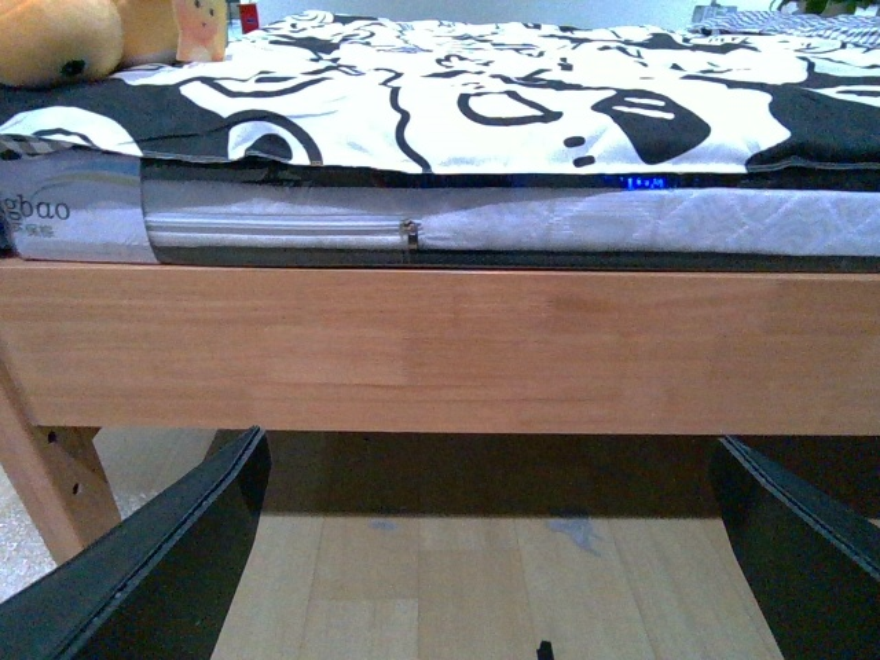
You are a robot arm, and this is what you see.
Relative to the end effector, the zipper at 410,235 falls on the left.
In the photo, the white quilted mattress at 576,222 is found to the right of the gripper.
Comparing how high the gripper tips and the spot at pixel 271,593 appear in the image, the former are higher.
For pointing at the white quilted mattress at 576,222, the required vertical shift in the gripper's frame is down.
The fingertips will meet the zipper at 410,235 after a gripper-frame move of 3 centimetres left, 7 centimetres down and 31 centimetres forward.
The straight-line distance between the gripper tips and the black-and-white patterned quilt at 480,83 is 44 centimetres.
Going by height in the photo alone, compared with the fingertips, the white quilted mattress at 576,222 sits higher.
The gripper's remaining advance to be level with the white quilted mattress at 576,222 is 31 centimetres.
